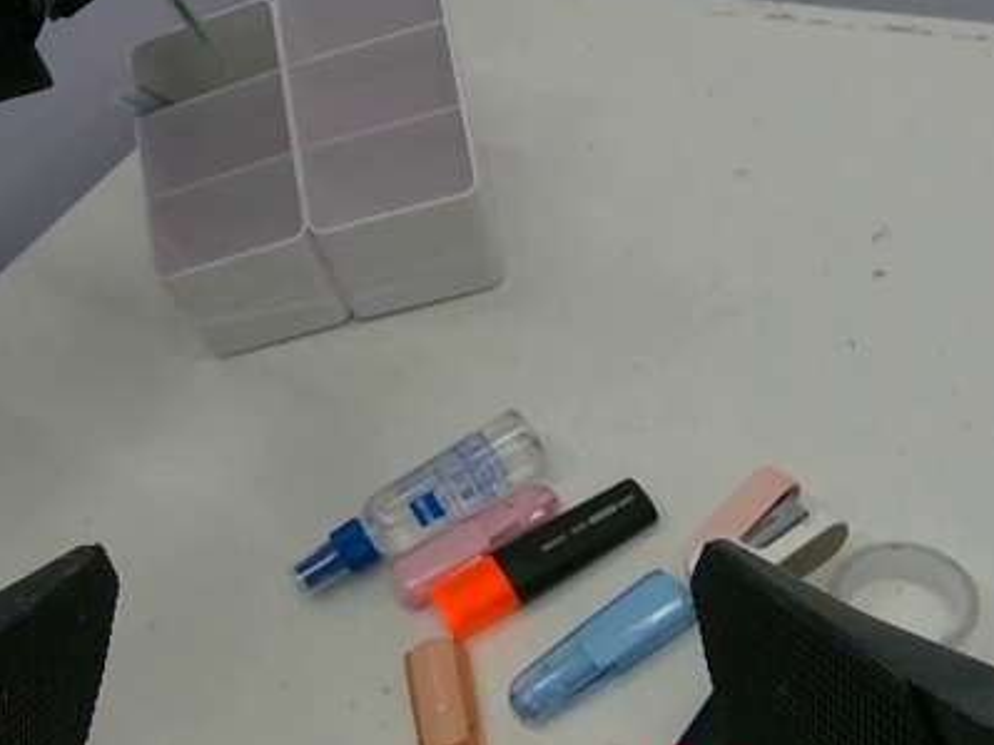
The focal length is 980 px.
Query: Reading the scene left to right like a line of text, which comes first, the blue highlighter near (634, 626) or the orange highlighter near (434, 666)?
Result: the orange highlighter
Query: Reading the image from left to right, which do you come to first, the blue highlighter near (634, 626) or the orange highlighter near (434, 666)?
Result: the orange highlighter
Query: If a horizontal line sweeps up the photo from its bottom edge, which would it touch first, the blue-capped small bottle near (501, 454) or the orange highlighter near (434, 666)?
Result: the orange highlighter
